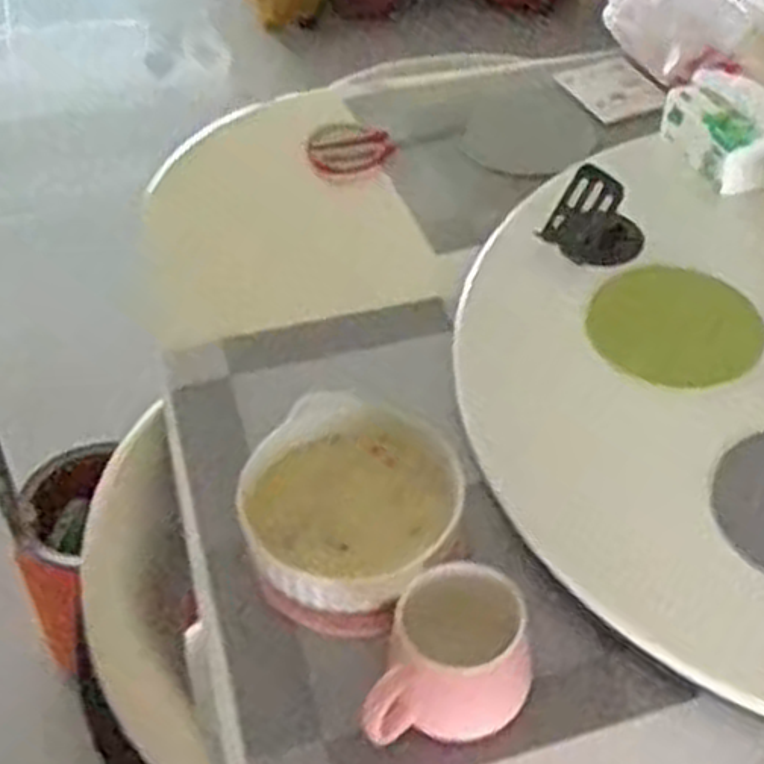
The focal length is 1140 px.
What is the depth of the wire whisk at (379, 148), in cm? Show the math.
Endpoints: (306, 143), (452, 135)
Actual span ≈ 15.6 cm
Span in the image = √((452 - 306)² + (143 - 135)²) = 146 px
Depth = focal length × actual span / span in the image = 1140 × 15.6 / 146 = 121.8 cm
